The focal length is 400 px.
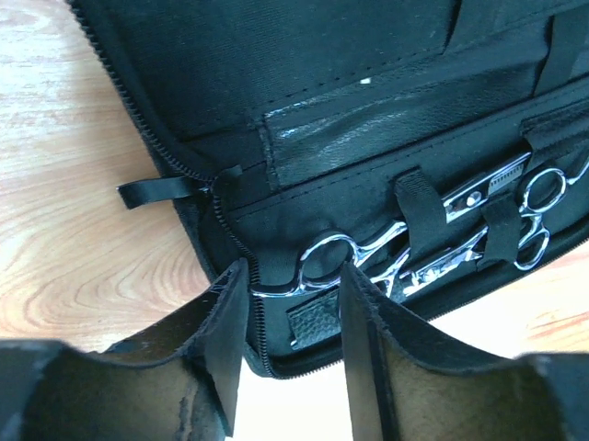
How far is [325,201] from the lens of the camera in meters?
0.152

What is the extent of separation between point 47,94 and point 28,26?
17 millimetres

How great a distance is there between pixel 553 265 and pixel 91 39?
266mm

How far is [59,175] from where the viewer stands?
0.393 feet

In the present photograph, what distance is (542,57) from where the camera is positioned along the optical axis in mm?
156

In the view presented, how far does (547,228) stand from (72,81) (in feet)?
0.730

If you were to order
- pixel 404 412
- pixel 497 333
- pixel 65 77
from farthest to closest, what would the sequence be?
pixel 497 333
pixel 65 77
pixel 404 412

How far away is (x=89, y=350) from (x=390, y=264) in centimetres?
12.7

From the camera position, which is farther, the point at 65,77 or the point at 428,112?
the point at 428,112

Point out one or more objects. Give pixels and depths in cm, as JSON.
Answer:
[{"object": "black zippered case", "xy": [316, 55], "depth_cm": 12.4}]

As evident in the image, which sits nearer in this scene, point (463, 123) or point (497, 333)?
point (463, 123)

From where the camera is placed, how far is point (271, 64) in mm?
121

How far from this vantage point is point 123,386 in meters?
0.044

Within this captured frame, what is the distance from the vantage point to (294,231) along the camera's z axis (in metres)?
0.152

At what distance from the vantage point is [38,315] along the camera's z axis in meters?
0.138

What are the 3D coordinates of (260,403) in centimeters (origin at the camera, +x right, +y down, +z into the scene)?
(-1.7, 9.4, 20.3)

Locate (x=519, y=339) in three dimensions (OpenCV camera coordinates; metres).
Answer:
(0.157, 0.083, 0.272)

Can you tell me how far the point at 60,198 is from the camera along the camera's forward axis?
0.123 m
